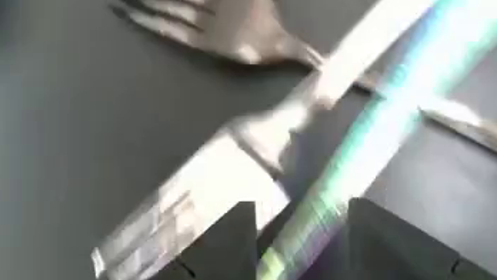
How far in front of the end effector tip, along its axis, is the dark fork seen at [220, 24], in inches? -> Approx. 2.4 in.
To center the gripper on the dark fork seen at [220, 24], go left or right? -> It's left for the dark fork seen at [220, 24].
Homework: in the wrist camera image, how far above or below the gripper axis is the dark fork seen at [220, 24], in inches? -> Looks like 1.5 in up.
